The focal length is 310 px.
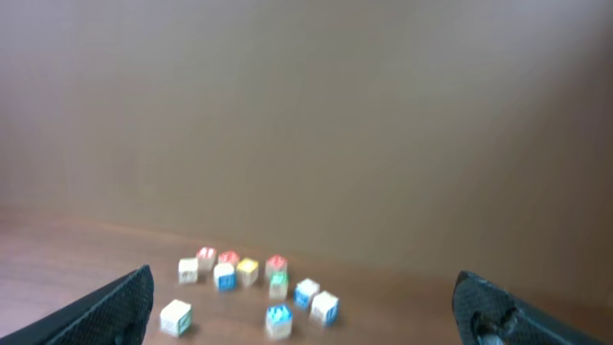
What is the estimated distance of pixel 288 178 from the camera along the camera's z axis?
0.66 metres

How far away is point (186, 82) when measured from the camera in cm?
64.4

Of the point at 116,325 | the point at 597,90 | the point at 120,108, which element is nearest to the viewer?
the point at 116,325

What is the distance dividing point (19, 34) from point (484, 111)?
38.42 inches

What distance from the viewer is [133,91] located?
666mm

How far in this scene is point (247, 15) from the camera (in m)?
0.59

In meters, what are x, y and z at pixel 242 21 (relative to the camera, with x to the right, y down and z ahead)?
(-0.117, -0.290, 0.598)

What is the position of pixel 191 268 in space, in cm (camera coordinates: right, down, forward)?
(-19.9, 17.2, 54.8)

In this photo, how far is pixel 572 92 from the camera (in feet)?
1.76

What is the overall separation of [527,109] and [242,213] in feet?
1.94

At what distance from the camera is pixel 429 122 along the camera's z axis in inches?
23.06

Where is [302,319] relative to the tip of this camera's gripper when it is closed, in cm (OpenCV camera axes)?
(-0.2, 19.8, 39.2)

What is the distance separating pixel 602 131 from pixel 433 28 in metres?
0.35

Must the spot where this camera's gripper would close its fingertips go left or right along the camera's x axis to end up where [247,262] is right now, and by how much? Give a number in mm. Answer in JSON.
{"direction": "left", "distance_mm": 105}

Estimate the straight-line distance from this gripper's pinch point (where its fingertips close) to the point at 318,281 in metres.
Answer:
0.53

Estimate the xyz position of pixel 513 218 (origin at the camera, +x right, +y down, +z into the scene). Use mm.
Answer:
(409, 92, 600)

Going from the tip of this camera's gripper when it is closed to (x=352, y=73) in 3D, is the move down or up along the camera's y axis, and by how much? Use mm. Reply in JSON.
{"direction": "up", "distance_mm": 221}

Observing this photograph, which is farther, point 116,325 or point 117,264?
point 117,264

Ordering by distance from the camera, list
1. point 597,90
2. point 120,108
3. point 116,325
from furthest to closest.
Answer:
point 120,108 > point 597,90 > point 116,325

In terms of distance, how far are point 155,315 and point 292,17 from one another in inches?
21.98

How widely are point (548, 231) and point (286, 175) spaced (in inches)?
20.58

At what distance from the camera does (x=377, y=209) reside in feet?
2.10

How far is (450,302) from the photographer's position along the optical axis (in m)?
0.56

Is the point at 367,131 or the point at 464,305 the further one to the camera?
the point at 367,131

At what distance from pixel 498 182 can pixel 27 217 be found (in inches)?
41.19

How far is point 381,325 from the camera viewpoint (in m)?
0.49

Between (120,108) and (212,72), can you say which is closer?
(212,72)
